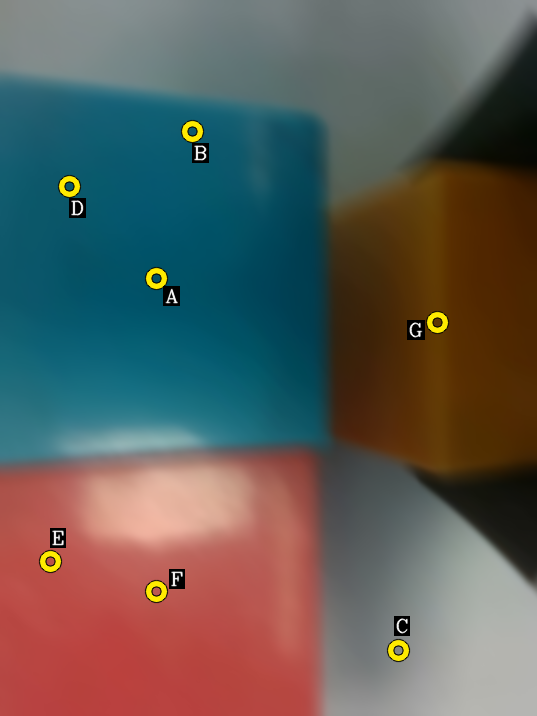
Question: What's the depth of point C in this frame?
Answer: It's roughly 12.4 cm from the lens.

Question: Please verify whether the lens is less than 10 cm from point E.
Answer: yes

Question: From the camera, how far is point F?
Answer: Close to 7.1 cm.

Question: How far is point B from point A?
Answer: 1.9 cm

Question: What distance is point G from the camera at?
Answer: 8.3 cm.

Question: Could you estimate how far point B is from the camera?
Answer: The depth is 6.9 cm.

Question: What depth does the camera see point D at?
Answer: Maybe 6.6 cm.

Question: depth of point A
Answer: Around 6.9 cm.

